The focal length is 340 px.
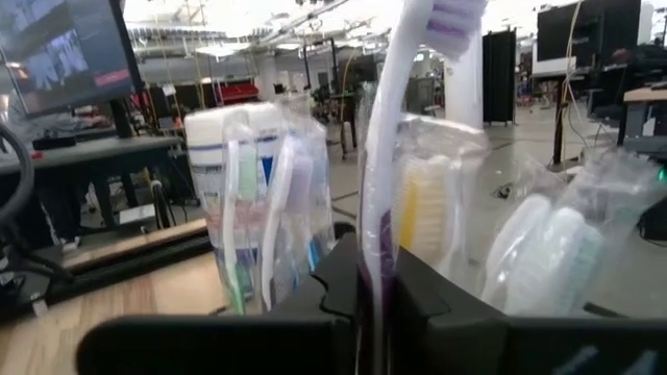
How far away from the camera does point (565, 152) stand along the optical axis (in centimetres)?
365.0

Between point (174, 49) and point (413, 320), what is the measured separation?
5725 mm

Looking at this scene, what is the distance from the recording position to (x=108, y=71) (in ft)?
2.456

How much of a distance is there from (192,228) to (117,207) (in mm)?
3101

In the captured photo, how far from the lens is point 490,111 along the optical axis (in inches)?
231.37

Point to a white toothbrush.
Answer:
(388, 135)

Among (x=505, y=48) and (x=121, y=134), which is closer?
(x=121, y=134)

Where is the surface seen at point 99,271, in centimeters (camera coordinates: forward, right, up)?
(47.6, -33.4, -11.8)

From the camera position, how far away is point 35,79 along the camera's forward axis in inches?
37.50

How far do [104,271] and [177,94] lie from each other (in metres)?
5.058

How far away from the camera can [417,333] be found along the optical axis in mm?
64

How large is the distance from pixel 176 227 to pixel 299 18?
17.901 feet

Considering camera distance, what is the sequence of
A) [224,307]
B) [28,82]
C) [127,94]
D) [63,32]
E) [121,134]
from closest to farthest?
[224,307] → [127,94] → [63,32] → [28,82] → [121,134]

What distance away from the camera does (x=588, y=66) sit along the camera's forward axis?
2800 mm

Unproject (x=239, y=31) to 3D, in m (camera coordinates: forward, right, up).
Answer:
(5.112, -1.449, 2.388)

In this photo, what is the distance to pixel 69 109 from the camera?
0.906m

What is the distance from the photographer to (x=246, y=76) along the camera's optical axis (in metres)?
5.231

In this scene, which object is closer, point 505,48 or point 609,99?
point 609,99
